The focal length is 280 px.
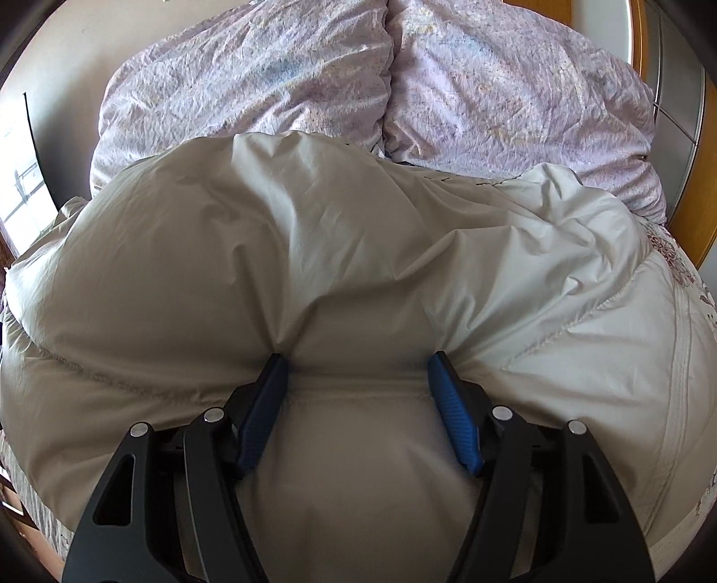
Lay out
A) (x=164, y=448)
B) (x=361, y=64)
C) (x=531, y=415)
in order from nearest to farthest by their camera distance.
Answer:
(x=164, y=448) < (x=531, y=415) < (x=361, y=64)

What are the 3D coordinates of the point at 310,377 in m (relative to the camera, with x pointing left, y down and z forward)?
(0.019, 0.036, 0.108)

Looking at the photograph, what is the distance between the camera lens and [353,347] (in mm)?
106

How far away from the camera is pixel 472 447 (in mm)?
65

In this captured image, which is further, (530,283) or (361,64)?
(361,64)

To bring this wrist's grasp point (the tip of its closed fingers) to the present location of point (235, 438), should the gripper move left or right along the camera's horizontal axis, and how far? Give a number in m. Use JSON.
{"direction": "left", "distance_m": 0.036}

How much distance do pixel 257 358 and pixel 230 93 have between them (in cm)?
38.8

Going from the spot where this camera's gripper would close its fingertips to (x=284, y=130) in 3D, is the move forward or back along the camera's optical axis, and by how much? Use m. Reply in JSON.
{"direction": "forward", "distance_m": 0.169}

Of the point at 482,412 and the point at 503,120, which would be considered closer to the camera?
the point at 482,412

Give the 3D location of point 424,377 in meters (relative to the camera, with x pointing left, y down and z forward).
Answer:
(-0.029, 0.038, 0.114)

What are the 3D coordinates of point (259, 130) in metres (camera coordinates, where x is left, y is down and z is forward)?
(0.130, -0.212, 0.303)

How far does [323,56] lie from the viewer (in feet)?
0.85

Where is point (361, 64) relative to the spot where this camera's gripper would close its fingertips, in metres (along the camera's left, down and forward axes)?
(-0.003, -0.330, 0.140)

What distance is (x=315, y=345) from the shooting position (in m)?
0.10

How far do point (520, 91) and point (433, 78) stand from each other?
119 millimetres

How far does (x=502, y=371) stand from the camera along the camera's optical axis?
11.1 cm

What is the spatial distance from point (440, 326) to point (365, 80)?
1.101 ft

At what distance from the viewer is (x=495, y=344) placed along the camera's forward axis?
114mm

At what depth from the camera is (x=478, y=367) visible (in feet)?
0.38

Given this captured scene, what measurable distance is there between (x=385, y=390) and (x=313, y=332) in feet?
0.13

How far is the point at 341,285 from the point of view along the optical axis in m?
0.10

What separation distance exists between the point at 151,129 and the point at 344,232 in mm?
475

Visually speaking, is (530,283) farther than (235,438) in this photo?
Yes

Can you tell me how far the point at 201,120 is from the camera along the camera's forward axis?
12.08 inches

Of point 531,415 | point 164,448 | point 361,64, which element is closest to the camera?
point 164,448

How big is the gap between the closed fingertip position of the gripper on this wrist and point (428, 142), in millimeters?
311

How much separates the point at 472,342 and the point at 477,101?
0.33m
